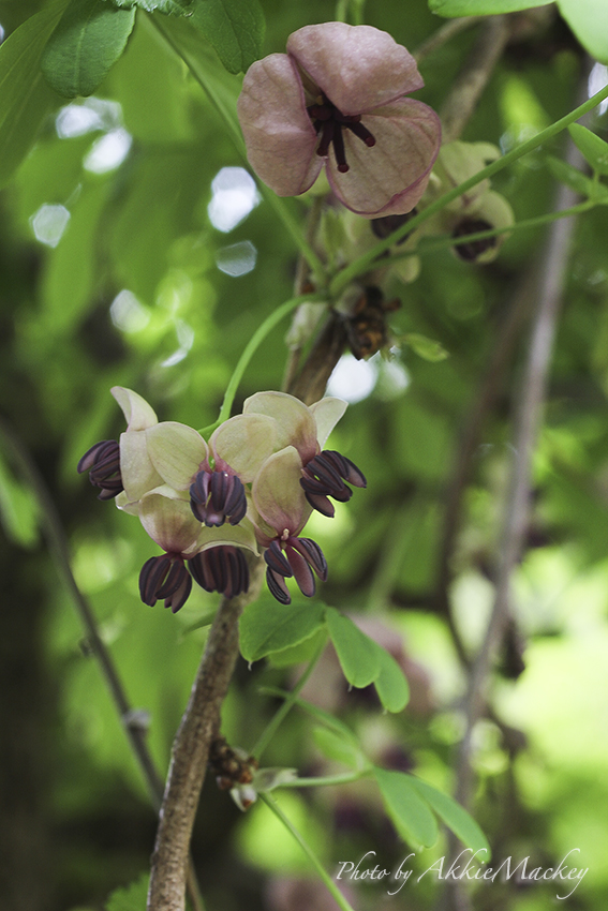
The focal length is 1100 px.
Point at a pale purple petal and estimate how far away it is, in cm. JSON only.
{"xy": [278, 127], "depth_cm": 13.2}
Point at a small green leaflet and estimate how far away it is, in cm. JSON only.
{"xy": [367, 661], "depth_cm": 14.3}
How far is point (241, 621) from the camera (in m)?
0.138
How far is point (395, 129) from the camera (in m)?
0.135
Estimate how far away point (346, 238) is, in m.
0.157
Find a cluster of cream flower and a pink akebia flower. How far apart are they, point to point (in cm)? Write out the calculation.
Cluster of cream flower: at (226, 493), depth ≈ 12.6 cm
Pink akebia flower: at (341, 119), depth ≈ 13.4 cm
Offset across the image ≈ 4.7 cm
Depth offset = 13.4 - 12.6 = 0.8 cm
Distance = sqrt(offset across the image^2 + depth offset^2) = sqrt(4.7^2 + 0.8^2) = 4.8 cm
